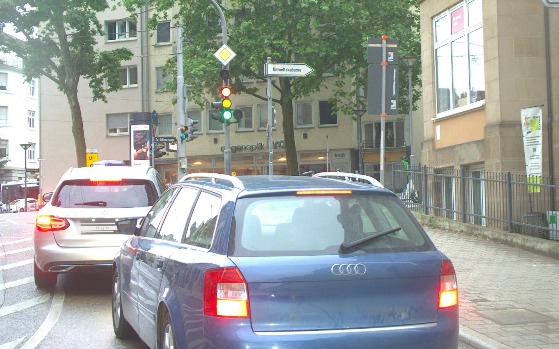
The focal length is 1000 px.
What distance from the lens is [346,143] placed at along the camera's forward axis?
188ft

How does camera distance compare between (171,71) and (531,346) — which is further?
(171,71)

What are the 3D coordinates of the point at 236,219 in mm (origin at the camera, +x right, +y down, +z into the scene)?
(-233, 274, 5674)

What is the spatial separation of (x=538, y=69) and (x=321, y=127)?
39927mm

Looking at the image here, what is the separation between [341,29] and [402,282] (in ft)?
137

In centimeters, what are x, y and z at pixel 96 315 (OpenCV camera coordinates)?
(-203, 162, 1119)

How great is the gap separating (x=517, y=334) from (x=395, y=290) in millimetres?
3439

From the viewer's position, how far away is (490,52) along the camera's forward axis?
2176 cm

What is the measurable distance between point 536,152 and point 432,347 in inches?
486

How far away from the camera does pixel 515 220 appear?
1775 centimetres

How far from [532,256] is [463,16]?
6.91 metres

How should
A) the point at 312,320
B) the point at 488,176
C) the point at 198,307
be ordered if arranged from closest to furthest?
1. the point at 312,320
2. the point at 198,307
3. the point at 488,176

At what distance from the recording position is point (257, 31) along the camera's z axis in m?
43.2

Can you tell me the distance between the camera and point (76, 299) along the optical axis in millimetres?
11274

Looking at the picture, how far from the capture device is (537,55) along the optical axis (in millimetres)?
17953

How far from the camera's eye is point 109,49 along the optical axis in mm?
64455

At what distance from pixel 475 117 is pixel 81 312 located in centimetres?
1060

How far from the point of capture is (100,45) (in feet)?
170

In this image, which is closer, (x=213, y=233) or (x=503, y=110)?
(x=213, y=233)

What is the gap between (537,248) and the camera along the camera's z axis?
49.3 ft

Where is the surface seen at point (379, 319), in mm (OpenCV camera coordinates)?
(552, 800, 5423)

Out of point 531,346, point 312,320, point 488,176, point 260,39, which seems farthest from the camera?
point 260,39

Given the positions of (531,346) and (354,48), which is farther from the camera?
(354,48)
